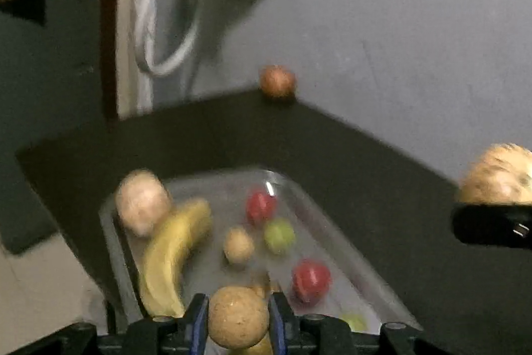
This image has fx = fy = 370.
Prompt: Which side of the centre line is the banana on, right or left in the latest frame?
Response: left

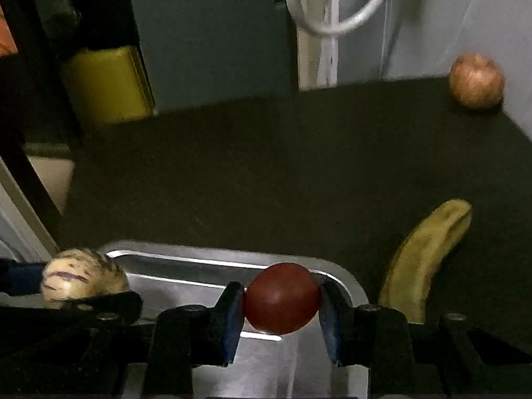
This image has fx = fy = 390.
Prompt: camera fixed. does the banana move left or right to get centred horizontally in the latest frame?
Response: left

